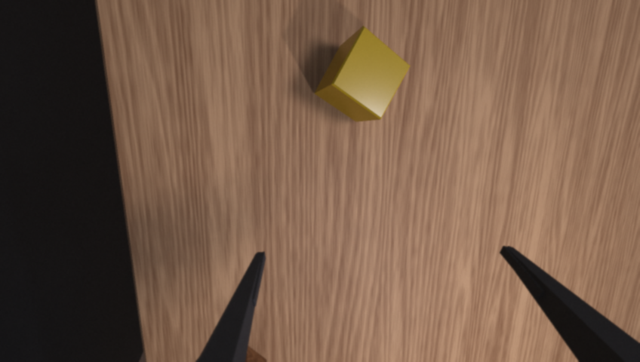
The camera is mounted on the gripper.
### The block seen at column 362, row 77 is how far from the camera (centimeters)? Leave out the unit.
18

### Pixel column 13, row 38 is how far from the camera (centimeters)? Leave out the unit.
50

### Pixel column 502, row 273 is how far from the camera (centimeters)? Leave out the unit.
33

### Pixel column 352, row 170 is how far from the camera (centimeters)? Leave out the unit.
24

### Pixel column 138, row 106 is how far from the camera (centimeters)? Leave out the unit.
18

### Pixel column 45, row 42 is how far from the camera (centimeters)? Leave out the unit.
58

